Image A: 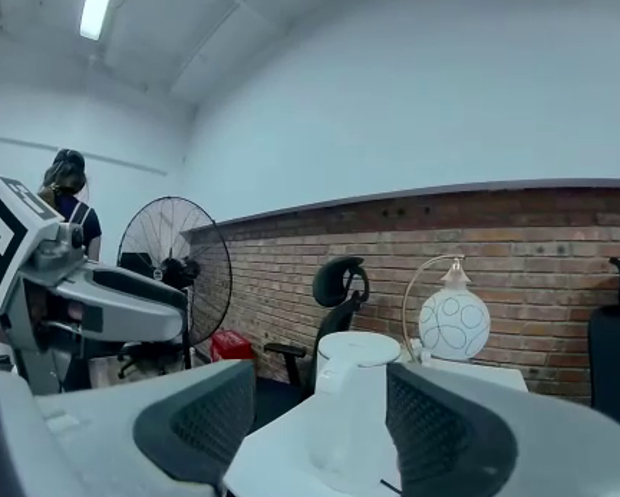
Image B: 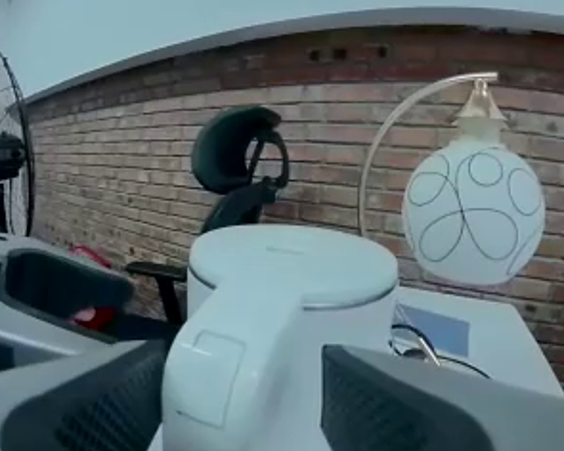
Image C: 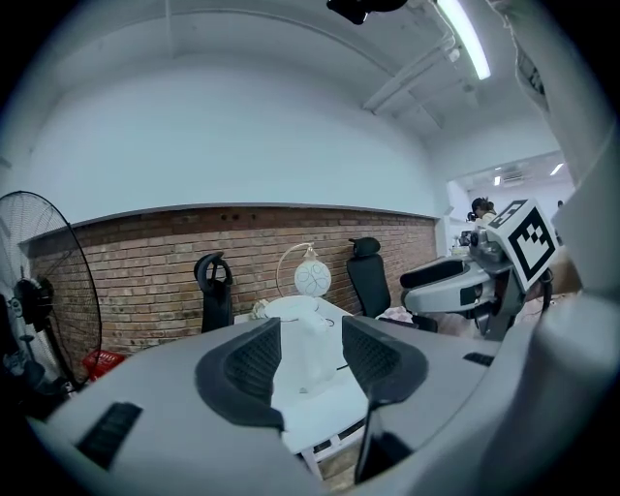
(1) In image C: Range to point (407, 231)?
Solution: It's roughly 1.741 m from the lens.
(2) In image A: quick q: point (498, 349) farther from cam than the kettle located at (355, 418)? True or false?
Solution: true
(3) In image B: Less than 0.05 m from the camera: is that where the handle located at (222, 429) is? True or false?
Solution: false
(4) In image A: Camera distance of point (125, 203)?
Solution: Looks like 1.940 m.
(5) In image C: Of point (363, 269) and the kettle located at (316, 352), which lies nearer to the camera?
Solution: The kettle located at (316, 352) sits closer.
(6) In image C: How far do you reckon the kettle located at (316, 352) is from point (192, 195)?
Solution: 0.899 m or so.
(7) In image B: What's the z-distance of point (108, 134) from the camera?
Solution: 1.169 m or so.
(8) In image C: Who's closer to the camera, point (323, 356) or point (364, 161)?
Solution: Closer: point (323, 356)
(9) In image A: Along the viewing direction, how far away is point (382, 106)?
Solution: Somewhere near 0.858 m.
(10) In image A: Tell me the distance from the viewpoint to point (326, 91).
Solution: 1.072 m from the camera.
